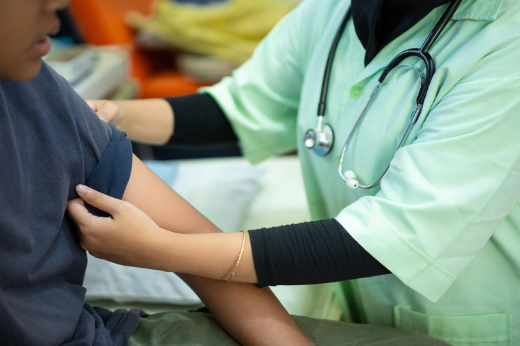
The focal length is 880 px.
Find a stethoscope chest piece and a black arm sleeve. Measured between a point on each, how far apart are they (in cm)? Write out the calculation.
Stethoscope chest piece: pixel (319, 139), depth ~ 117.1 cm
Black arm sleeve: pixel (310, 255), depth ~ 102.7 cm
Gap across the image ~ 14.2 cm
Depth gap = 117.1 - 102.7 = 14.4 cm
Total distance = sqrt(gap across the image**2 + depth gap**2) = sqrt(14.2**2 + 14.4**2) = 20.2 cm
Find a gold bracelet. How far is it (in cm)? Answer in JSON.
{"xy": [238, 259], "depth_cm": 103.1}
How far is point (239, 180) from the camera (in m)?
1.64
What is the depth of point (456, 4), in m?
1.05
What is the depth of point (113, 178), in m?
1.05
